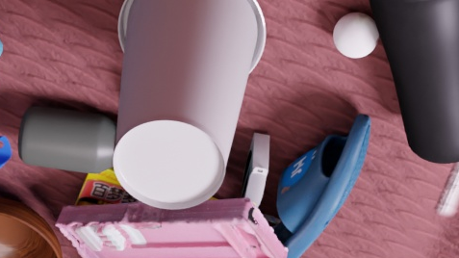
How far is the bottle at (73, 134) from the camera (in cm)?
87.1
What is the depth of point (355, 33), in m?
0.765
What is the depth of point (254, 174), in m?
0.865
